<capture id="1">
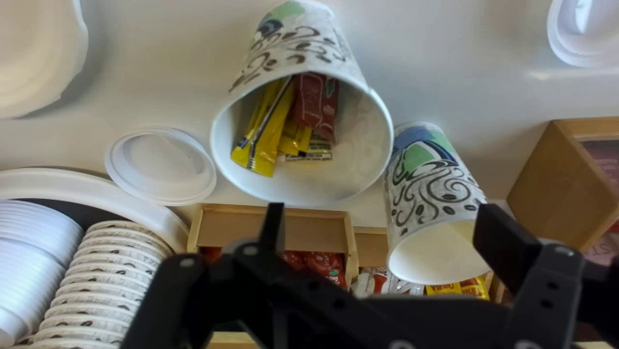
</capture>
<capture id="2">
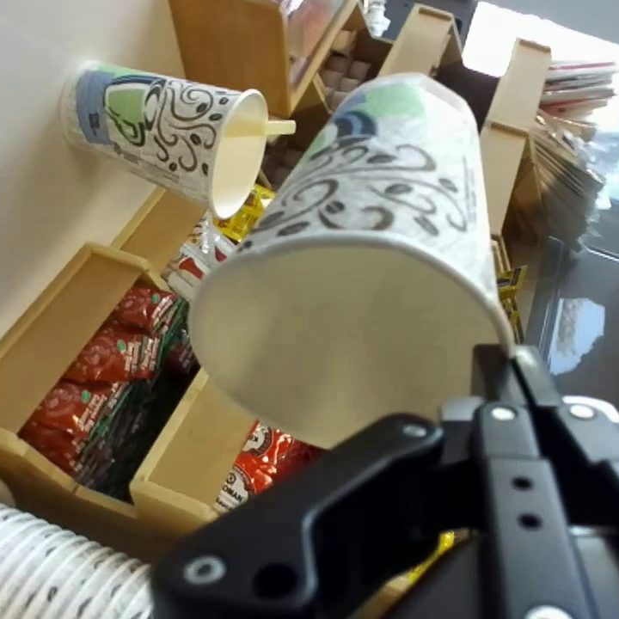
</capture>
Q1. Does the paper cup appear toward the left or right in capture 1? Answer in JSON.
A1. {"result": "right"}

